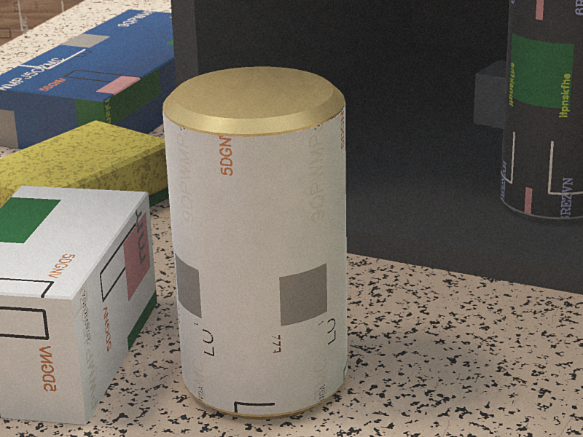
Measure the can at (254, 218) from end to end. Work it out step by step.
Actual span ≈ 13.3 cm
Endpoints: (253, 67), (257, 419)
Span in pixels = √((257 - 253)² + (419 - 67)²) = 352 px
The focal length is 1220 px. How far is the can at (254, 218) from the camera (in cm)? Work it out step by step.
Depth = focal length × actual span / span in pixels = 1220 × 13.3 / 352 = 46.1 cm
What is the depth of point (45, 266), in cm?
46.7
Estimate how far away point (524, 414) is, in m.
0.47
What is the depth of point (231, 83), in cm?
45.2
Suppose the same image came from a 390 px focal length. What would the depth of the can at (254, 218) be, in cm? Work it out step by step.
Depth = focal length × actual span / span in pixels = 390 × 13.3 / 352 = 14.7 cm
